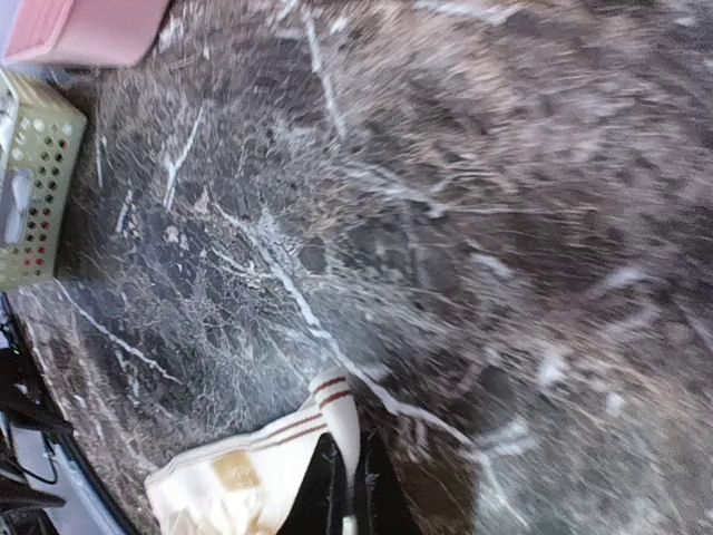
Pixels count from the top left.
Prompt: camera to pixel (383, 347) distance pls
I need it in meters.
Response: 0.163 m

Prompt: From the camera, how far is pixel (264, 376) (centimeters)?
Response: 19.6 cm

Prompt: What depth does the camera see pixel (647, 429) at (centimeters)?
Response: 10.9 cm

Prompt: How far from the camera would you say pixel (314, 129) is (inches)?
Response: 6.9 in

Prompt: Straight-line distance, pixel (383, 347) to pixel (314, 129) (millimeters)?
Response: 106 mm

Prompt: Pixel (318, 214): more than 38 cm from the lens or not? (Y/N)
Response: N

